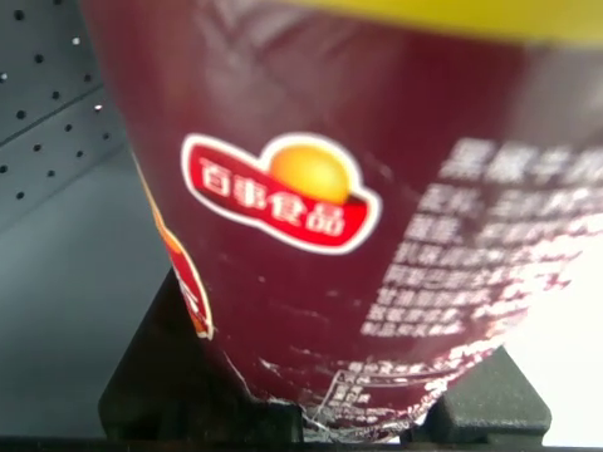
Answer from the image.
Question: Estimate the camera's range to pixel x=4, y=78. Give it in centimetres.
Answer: ~20.4 cm

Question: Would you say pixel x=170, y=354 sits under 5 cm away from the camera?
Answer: no

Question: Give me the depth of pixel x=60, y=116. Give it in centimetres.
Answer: ~24.2 cm

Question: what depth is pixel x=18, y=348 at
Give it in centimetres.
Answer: ~21.5 cm

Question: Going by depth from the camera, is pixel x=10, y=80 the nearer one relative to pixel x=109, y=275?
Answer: yes

